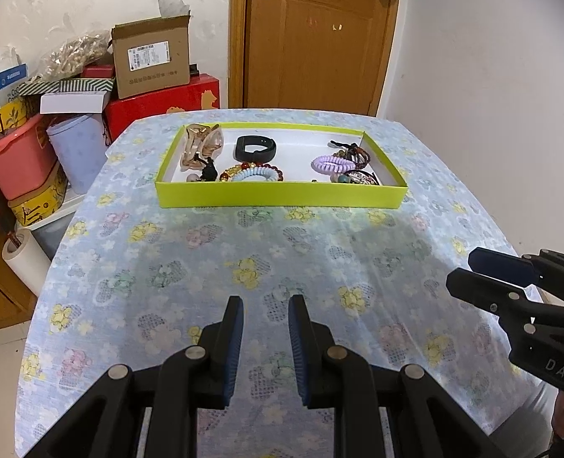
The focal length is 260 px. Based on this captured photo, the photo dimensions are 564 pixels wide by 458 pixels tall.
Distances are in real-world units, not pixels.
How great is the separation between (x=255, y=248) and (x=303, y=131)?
0.221 metres

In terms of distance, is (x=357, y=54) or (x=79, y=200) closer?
(x=79, y=200)

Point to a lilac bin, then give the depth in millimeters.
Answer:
[75, 150], 547 millimeters

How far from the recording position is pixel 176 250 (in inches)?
8.45

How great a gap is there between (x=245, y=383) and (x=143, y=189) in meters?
0.241

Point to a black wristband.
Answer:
(255, 148)

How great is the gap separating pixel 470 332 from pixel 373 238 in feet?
0.459

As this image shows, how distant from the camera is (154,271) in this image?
0.196m

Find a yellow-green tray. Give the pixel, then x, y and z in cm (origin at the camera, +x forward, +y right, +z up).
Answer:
[281, 197], at (26.0, -0.1, 3.2)

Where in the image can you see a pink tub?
(18, 159)

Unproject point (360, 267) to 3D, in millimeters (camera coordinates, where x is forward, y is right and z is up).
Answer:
(223, 71, -34)

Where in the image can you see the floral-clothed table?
(227, 258)

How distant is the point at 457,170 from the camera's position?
1.096 meters

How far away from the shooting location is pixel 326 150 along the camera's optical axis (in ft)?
1.211

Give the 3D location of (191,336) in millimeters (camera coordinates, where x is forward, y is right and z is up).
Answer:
(162, -63, -76)

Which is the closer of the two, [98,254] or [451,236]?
[98,254]

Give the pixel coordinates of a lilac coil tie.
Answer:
(331,165)

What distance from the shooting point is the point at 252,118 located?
444mm

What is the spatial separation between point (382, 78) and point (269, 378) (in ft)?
5.130

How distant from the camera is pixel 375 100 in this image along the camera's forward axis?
1.322 metres

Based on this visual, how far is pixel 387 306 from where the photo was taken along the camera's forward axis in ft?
0.643

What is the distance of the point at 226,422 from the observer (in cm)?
12.3

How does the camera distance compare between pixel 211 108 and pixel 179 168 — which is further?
pixel 211 108
